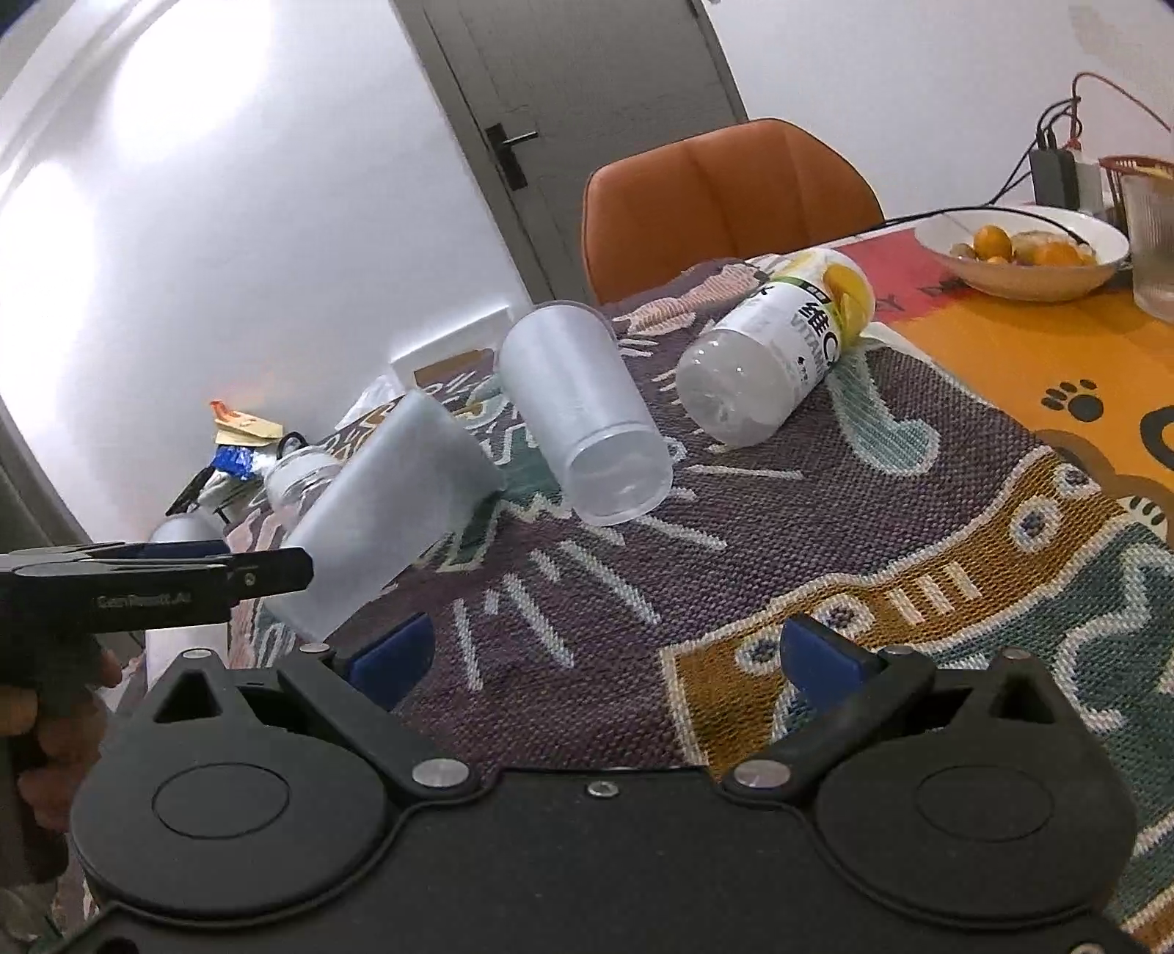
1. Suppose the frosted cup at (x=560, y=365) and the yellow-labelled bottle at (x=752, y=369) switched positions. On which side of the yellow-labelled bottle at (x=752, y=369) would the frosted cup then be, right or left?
right
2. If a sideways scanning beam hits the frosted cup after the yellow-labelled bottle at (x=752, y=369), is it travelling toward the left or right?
left
